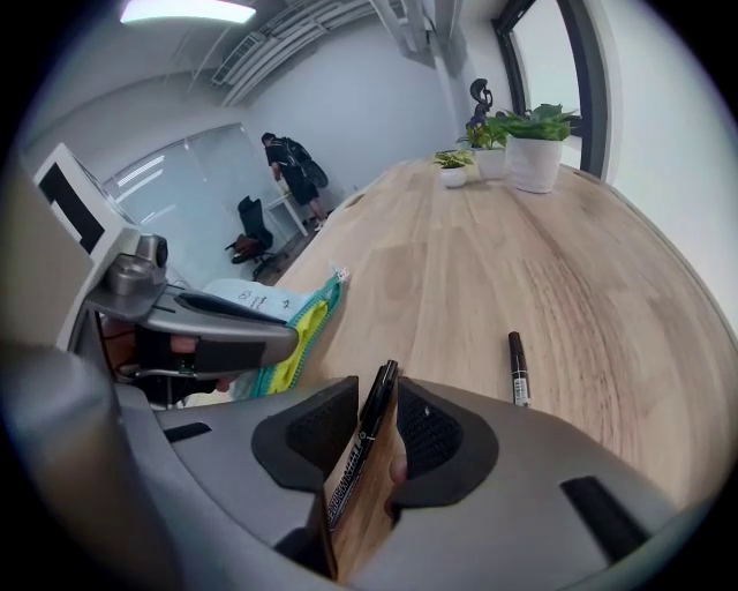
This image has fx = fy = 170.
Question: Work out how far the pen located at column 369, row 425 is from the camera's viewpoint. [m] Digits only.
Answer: 0.103

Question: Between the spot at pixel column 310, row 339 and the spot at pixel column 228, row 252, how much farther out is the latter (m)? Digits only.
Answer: 1.901

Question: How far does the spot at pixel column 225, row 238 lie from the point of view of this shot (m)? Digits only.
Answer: 1.996

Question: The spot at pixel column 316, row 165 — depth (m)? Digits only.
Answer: 2.288

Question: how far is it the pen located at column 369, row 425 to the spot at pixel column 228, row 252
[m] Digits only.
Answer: 2.995

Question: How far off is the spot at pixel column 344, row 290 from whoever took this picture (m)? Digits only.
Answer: 0.201

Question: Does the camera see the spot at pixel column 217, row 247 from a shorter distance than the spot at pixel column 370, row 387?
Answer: no

